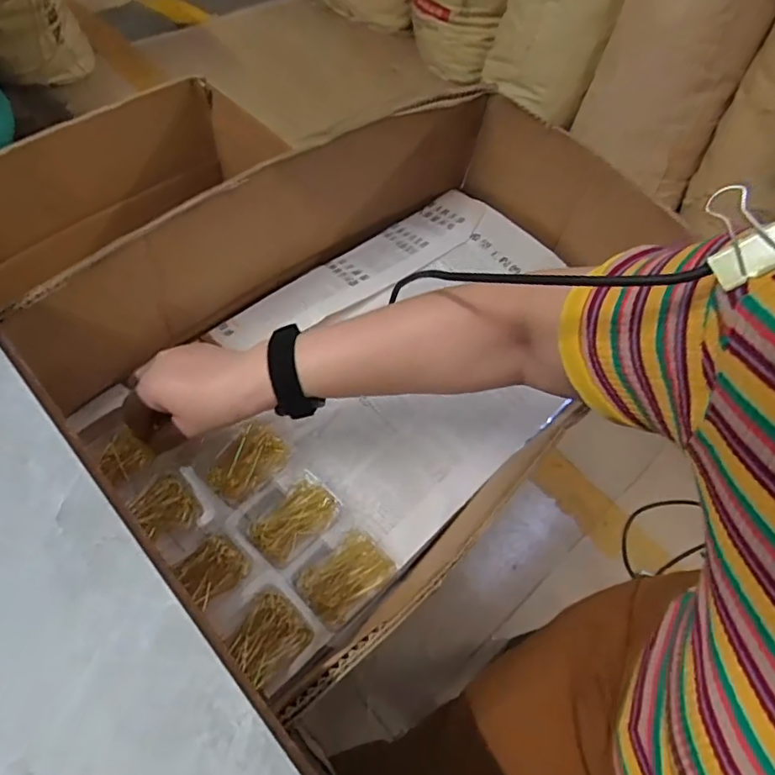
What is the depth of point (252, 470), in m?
0.505
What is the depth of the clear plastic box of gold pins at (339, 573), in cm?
48.2
